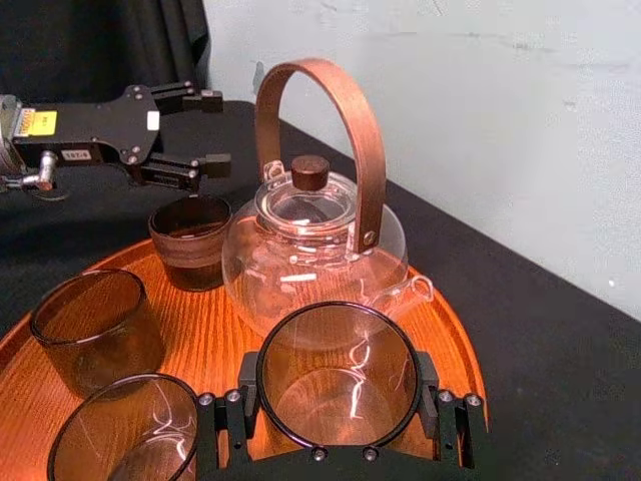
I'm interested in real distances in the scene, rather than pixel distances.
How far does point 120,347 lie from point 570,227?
36.4 centimetres

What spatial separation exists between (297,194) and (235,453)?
0.172 m

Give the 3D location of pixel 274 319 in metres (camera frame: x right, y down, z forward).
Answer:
(-0.033, 0.049, 0.269)

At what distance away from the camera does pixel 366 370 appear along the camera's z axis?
7.91 inches

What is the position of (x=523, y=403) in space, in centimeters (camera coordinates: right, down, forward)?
(13.1, 10.3, 25.6)

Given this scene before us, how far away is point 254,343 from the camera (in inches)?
11.57

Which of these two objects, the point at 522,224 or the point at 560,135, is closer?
the point at 560,135

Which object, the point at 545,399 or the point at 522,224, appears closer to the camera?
the point at 545,399

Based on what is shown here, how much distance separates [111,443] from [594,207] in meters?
0.381

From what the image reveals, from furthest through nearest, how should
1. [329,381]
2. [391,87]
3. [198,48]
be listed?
[198,48] → [391,87] → [329,381]

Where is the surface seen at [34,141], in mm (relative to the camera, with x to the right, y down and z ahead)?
(-204, -74, 276)

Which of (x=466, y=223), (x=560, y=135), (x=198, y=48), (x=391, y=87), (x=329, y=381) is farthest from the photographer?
(x=198, y=48)

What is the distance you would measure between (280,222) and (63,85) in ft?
2.728

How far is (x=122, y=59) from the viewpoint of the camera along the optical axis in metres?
0.878

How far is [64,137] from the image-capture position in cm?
28.2

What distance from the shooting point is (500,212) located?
0.398 m

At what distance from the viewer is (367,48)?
478 millimetres

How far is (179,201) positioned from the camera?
0.350 metres

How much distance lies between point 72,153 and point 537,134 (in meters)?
0.375

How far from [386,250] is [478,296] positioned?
124 mm

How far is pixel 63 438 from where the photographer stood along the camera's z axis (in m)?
0.177

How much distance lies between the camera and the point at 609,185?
30.6 cm

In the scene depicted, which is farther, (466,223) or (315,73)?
(466,223)
